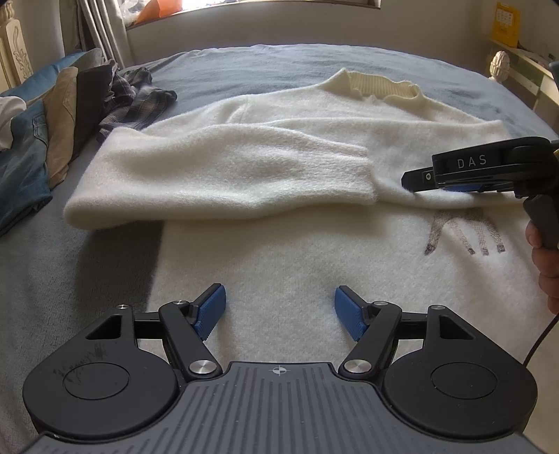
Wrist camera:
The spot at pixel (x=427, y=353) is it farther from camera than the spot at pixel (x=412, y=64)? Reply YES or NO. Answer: NO
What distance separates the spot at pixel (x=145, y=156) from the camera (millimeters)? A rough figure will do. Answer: 213
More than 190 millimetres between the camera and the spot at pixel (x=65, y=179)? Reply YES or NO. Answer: YES
